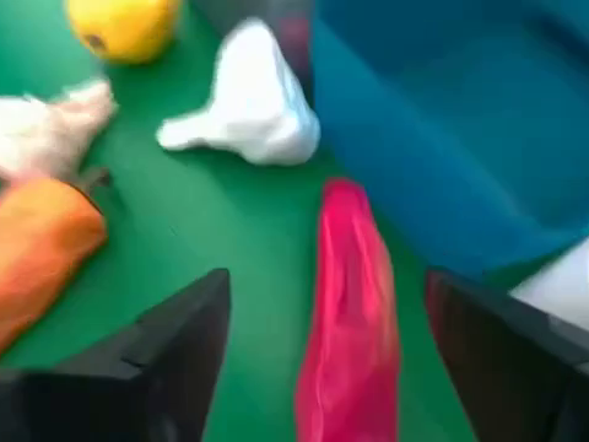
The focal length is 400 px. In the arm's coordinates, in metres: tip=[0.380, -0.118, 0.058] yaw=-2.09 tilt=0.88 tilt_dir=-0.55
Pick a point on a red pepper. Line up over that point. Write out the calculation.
Red pepper: pixel (346, 306)
Going straight down, the gripper lands at: (305, 342)
Offset right in the image ≈ 0.009 m
Offset up in the image ≈ 0.002 m
Image right, in the arm's axes = (cos(yaw), sin(yaw)) = (cos(-2.09), sin(-2.09)) = (-0.496, -0.868)
Image up, in the arm's axes = (-sin(yaw), cos(yaw)) = (0.868, -0.496)
Move = offset right × image right + offset up × image up = 0.009 × (-0.496, -0.868) + 0.002 × (0.868, -0.496) = (-0.003, -0.009) m
New position = tip + move = (0.380, -0.118) + (-0.003, -0.009) = (0.377, -0.127) m
Distance to move = √((-0.003)² + (-0.009)²) = 0.009 m
Lined up already (within 0.02 m)? 0.009 < 0.02, so yes
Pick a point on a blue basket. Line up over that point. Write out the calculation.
Blue basket: pixel (482, 123)
Going straight down, the gripper lands at: (305, 342)
Offset right in the image ≈ 0.105 m
Offset up in the image ≈ 0.125 m
Image right, in the arm's axes = (cos(yaw), sin(yaw)) = (cos(-2.09), sin(-2.09)) = (-0.496, -0.868)
Image up, in the arm's axes = (-sin(yaw), cos(yaw)) = (0.868, -0.496)
Move = offset right × image right + offset up × image up = 0.105 × (-0.496, -0.868) + 0.125 × (0.868, -0.496) = (0.056, -0.153) m
New position = tip + move = (0.380, -0.118) + (0.056, -0.153) = (0.436, -0.271) m
Distance to move = √(0.056² + (-0.153)²) = 0.163 m
Lined up already (within 0.02 m)? 0.163 ≥ 0.02, so no
